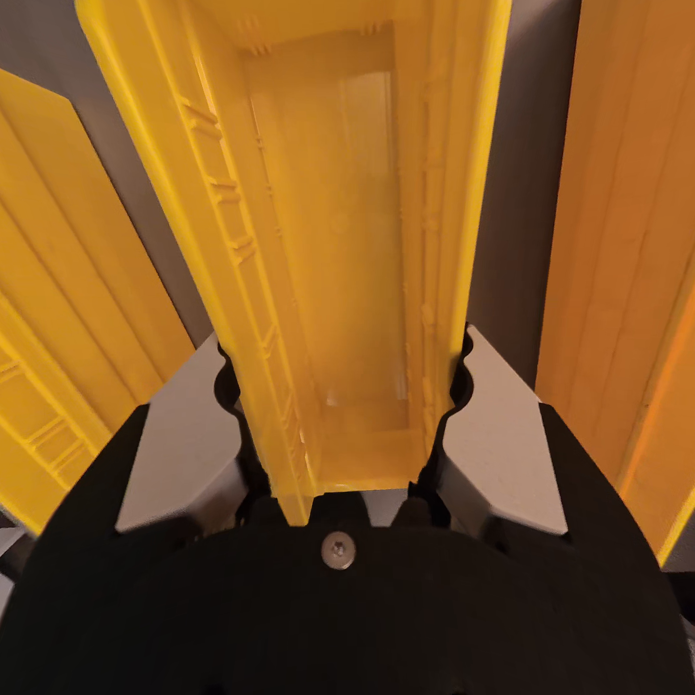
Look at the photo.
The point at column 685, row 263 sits 10 centimetres from the camera.
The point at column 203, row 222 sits 10 centimetres from the camera.
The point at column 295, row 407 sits 19 centimetres from the camera.
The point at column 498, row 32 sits 7 centimetres from the camera.
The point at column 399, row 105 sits 15 centimetres from the camera.
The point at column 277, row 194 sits 17 centimetres from the camera.
